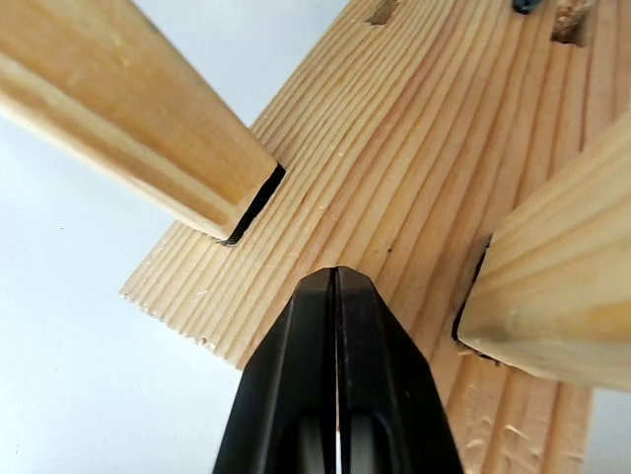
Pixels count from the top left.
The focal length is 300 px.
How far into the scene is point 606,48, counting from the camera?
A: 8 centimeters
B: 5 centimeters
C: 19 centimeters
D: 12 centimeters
D: 12 centimeters
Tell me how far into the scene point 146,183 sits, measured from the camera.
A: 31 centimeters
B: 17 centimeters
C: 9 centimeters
C: 9 centimeters
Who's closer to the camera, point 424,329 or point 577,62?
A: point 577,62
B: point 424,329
B: point 424,329
